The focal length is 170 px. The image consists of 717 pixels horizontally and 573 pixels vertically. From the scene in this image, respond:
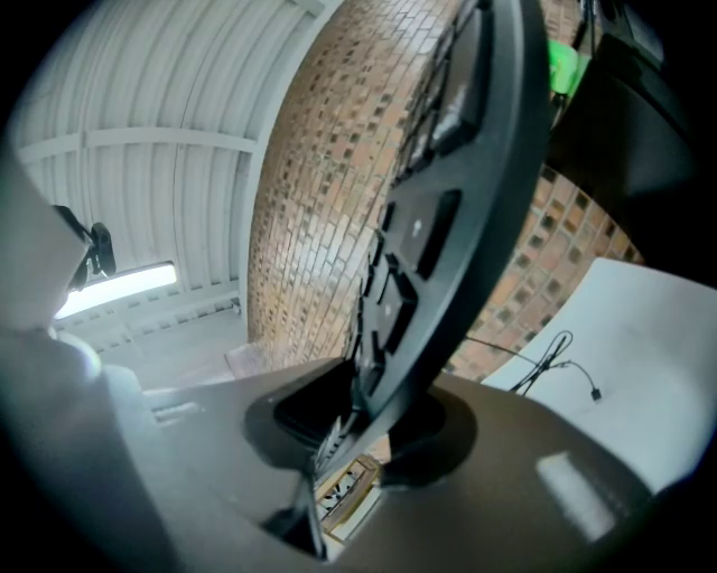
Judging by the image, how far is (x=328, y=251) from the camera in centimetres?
77.3

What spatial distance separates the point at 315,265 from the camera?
33.45 inches

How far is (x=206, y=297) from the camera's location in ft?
5.192

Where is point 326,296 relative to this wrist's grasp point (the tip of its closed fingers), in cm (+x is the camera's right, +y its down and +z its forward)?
(-16.5, 2.4, 74.1)

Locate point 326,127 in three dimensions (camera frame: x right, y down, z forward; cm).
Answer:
(-16.0, -73.2, 63.0)

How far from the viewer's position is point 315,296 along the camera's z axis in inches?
35.50

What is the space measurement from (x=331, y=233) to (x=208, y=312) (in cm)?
227.4

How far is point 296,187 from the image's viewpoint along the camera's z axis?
824 millimetres

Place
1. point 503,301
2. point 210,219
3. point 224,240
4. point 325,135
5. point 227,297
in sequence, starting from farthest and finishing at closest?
point 227,297
point 224,240
point 210,219
point 325,135
point 503,301

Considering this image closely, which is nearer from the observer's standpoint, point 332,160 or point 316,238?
point 332,160

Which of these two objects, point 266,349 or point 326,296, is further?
point 266,349

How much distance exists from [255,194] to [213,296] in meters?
1.364

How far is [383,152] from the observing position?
52.3 cm

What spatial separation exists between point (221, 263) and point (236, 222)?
0.526 m

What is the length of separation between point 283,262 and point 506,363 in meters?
1.209

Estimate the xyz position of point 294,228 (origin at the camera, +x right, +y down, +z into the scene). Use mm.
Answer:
(-374, -295, 897)

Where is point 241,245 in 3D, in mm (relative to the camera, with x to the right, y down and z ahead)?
(-1180, -351, 1461)

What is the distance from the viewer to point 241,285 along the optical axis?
1710mm

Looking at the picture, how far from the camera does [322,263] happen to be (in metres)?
0.819

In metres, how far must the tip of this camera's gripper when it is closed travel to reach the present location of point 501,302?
0.528

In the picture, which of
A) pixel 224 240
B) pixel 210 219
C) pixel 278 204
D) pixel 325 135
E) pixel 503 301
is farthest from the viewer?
pixel 224 240

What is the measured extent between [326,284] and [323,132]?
2.476ft

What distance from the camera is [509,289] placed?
39.7 cm

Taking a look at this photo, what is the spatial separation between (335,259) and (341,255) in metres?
0.039

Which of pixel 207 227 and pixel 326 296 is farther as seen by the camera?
pixel 207 227

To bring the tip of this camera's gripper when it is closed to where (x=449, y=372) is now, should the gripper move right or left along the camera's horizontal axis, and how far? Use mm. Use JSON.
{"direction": "right", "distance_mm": 343}

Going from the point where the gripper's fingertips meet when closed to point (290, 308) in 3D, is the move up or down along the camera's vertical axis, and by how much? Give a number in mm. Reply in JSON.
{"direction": "down", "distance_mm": 134}
